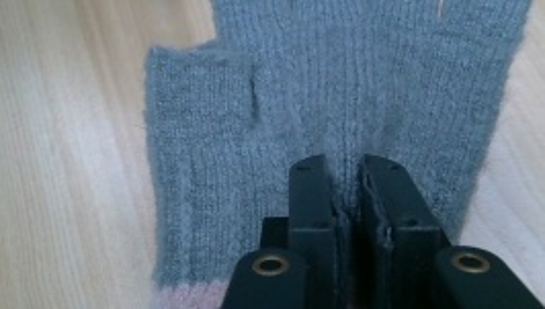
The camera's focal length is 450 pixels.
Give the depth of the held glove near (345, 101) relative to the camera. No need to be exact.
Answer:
~117 millimeters
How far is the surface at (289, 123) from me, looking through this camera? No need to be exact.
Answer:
~120 millimeters
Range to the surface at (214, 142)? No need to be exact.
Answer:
~120 millimeters
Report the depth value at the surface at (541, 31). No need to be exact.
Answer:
~219 millimeters
